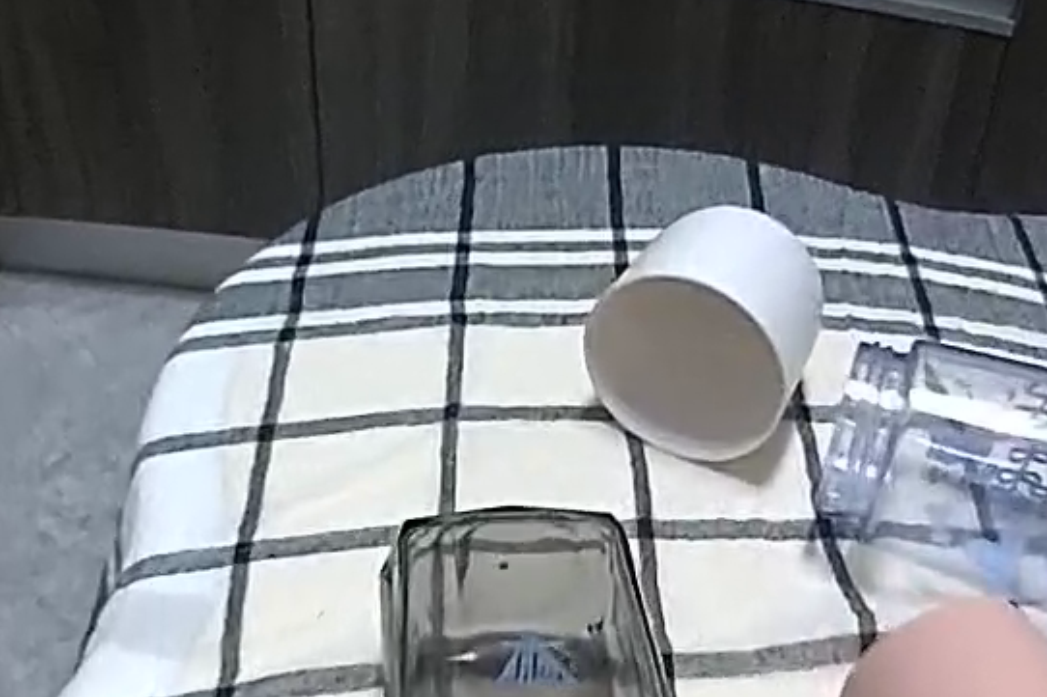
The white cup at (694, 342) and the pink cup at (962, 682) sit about fourteen centimetres from each other.
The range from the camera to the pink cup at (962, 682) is twenty-four centimetres.
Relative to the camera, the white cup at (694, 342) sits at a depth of thirty-five centimetres.
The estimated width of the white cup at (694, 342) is six centimetres.
